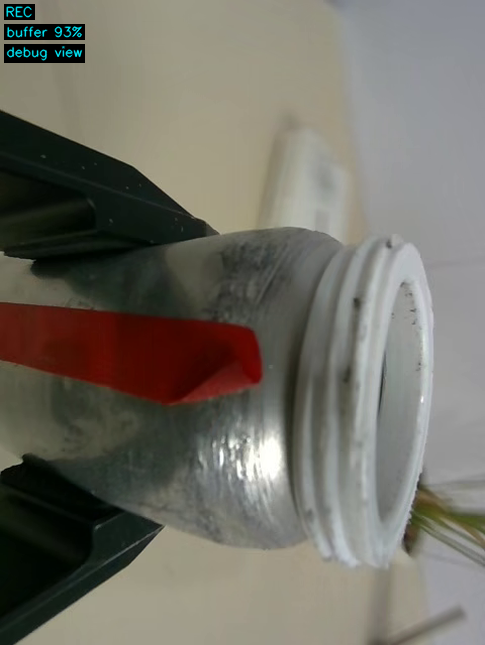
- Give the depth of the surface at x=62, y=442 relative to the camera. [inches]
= 2.4
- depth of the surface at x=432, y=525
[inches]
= 17.5
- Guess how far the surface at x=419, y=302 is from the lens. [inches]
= 2.6
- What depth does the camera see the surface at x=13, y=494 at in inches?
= 2.6
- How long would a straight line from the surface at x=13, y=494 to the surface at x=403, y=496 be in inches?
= 2.6
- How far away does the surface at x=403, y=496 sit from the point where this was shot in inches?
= 2.6
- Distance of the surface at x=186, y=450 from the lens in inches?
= 2.1
